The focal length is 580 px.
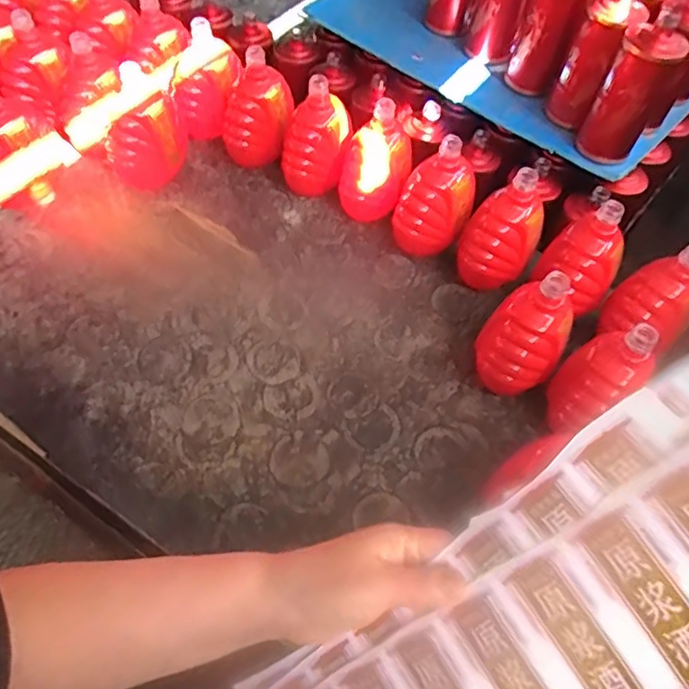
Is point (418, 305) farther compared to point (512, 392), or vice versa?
point (418, 305)

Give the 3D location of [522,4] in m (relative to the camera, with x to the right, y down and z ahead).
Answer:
(0.287, -0.549, 0.946)

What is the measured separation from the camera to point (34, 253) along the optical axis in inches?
32.76

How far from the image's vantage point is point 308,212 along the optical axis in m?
0.90

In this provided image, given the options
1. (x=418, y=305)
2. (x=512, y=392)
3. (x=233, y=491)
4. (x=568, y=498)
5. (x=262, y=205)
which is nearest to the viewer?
(x=568, y=498)

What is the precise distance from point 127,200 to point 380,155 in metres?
0.39

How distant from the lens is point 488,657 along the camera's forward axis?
13.60 inches

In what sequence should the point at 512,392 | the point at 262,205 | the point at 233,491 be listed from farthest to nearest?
the point at 262,205 > the point at 512,392 > the point at 233,491

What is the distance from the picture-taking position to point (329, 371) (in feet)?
2.42

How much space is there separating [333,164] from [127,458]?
0.50 m

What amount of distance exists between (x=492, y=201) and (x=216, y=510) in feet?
1.65

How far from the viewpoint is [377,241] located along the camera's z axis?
0.88 meters

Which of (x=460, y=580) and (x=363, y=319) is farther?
(x=363, y=319)

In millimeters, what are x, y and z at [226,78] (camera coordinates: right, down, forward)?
(-184, -414, 912)

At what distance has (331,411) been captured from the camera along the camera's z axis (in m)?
0.71

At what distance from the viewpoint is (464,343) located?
0.78m

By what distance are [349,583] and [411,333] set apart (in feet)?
1.51

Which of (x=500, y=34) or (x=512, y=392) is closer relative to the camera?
(x=512, y=392)

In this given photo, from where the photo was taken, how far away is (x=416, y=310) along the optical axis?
0.80 meters

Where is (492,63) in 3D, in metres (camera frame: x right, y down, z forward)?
(0.259, -0.493, 1.025)

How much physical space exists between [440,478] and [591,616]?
0.36 m

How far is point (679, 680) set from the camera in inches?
11.46

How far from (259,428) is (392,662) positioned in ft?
1.17
